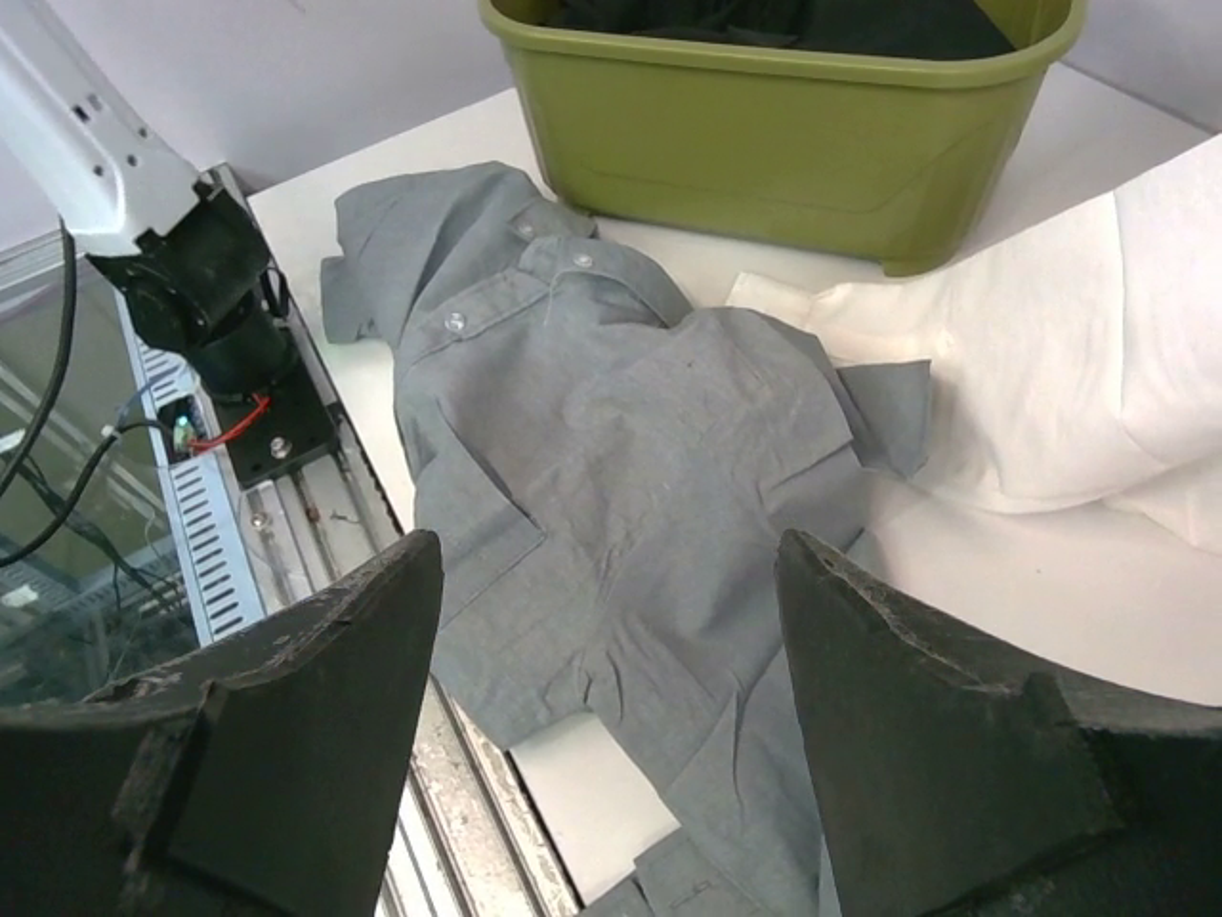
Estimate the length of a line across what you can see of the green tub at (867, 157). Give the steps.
True size ≈ 32.5 cm
Edge pixels: (533, 138), (1016, 138)
Apparent size = 1016 − 533 = 483 px
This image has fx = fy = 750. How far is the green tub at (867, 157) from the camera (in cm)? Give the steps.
Distance from the camera = focal length × true size / apparent size = 750 × 32.5 / 483 = 50.5 cm
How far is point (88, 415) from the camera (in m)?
0.794
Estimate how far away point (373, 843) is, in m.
0.104
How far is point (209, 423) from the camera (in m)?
0.535
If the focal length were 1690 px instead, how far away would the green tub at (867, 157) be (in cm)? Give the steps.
Distance from the camera = focal length × true size / apparent size = 1690 × 32.5 / 483 = 113.7 cm
